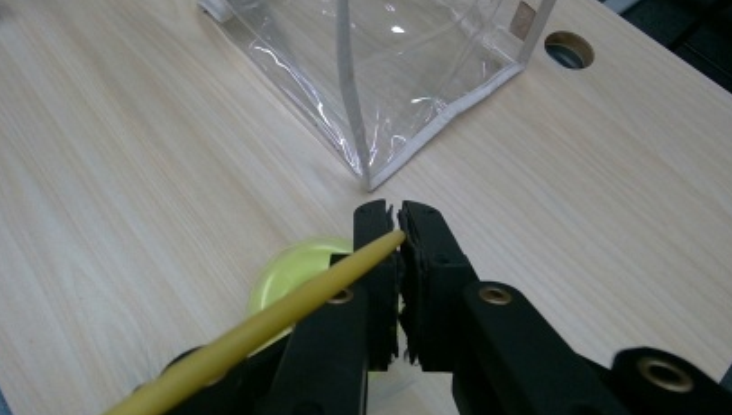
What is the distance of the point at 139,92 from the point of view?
323 mm

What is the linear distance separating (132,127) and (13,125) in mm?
91

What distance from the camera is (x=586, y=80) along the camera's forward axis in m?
0.370

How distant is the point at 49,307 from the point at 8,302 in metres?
0.027

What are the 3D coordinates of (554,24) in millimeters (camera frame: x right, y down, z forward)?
(190, -185, 398)

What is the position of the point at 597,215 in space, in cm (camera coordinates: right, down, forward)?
(18.4, 0.6, 31.2)

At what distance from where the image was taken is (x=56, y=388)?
0.233 metres

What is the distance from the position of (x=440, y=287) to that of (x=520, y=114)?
0.309 metres

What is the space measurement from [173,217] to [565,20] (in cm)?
41.3

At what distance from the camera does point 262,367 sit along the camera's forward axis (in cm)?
6.4

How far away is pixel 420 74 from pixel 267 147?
152mm

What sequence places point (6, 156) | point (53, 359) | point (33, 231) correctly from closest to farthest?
point (53, 359)
point (33, 231)
point (6, 156)

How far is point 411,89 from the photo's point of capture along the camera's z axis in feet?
1.134

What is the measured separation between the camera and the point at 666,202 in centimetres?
32.2

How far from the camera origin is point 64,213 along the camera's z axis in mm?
277

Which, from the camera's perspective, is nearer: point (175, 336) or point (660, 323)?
point (175, 336)

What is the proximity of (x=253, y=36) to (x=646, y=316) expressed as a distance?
39.2 cm

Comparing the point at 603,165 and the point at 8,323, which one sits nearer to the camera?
the point at 8,323

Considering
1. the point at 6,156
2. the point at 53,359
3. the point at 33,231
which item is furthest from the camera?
the point at 6,156

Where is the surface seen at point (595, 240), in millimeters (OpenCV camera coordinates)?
(177, 26, 303)

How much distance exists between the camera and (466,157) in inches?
12.72

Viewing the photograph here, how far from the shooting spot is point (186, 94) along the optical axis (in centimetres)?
32.6

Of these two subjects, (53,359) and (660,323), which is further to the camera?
(660,323)
